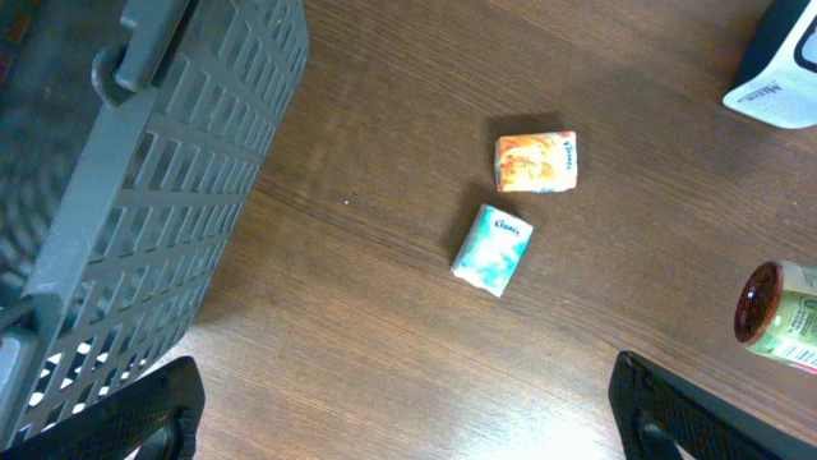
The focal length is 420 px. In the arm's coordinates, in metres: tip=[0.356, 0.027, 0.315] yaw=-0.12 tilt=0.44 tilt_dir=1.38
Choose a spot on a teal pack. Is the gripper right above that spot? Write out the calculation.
Teal pack: pixel (494, 244)
Where the gripper would land: (398, 260)
Error right in the picture: about 0.091 m
Error up in the picture: about 0.018 m
Picture right, in the arm's axes = (cos(yaw), sin(yaw)) = (cos(-0.12), sin(-0.12)) = (0.993, -0.120)
Picture up, in the arm's axes = (-sin(yaw), cos(yaw)) = (0.120, 0.993)
Move = error right * picture right + error up * picture up = 0.091 * (0.993, -0.120) + 0.018 * (0.120, 0.993) = (0.093, 0.007) m
Target = tip + move = (0.356, 0.027) + (0.093, 0.007) = (0.449, 0.034) m
Distance to move = sqrt(0.093^2 + 0.007^2) = 0.093 m
Lined up (within 0.02 m)? 0.093 >= 0.02, so no
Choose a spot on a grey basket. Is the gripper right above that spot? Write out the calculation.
Grey basket: pixel (118, 276)
Where the gripper would land: (398, 260)
Error right in the picture: about -0.147 m
Error up in the picture: about 0.007 m (as if seen from straight overhead; perspective puts the point's pixel below the landing spot)
Picture right, in the arm's axes = (cos(yaw), sin(yaw)) = (cos(-0.12), sin(-0.12)) = (0.993, -0.120)
Picture up, in the arm's axes = (-sin(yaw), cos(yaw)) = (0.120, 0.993)
Move = error right * picture right + error up * picture up = -0.147 * (0.993, -0.120) + 0.007 * (0.120, 0.993) = (-0.145, 0.025) m
Target = tip + move = (0.356, 0.027) + (-0.145, 0.025) = (0.211, 0.052) m
Distance to move = sqrt((-0.145)^2 + 0.025^2) = 0.147 m
Lined up (within 0.02 m)? 0.147 >= 0.02, so no
